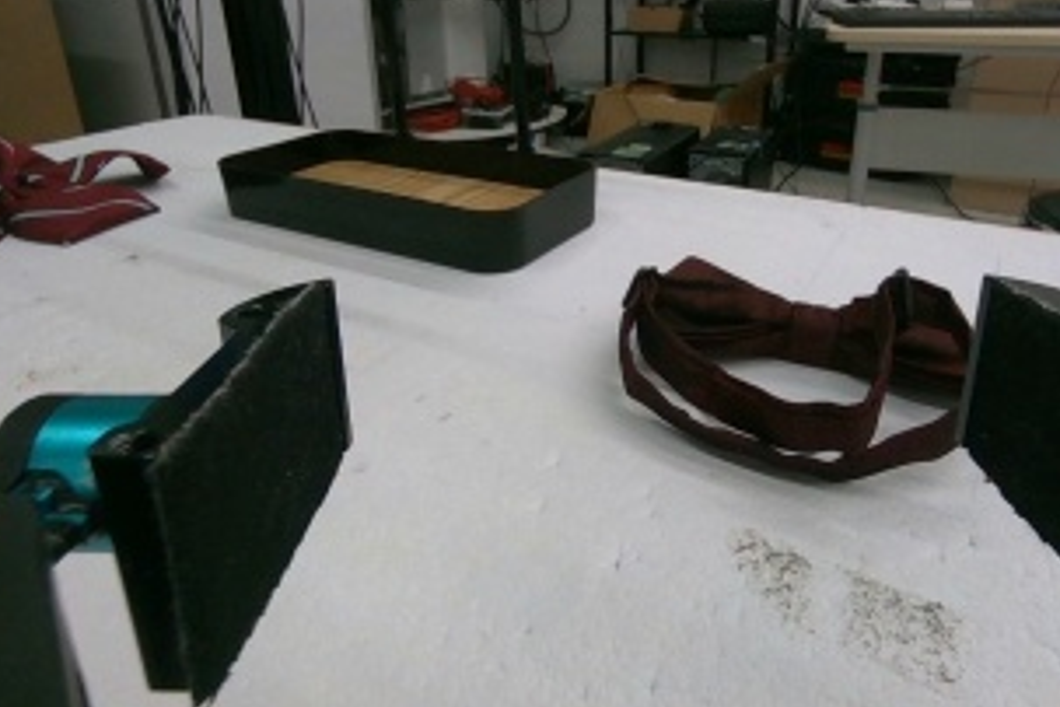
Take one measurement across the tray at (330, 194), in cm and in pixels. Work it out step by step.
True size ≈ 20.1 cm
Opposite edges: (227, 187), (593, 214)
Size in pixels = √((593 − 227)² + (214 − 187)²) = 367 px
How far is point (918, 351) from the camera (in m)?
0.25
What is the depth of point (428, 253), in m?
0.36
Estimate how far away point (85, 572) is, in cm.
18.2
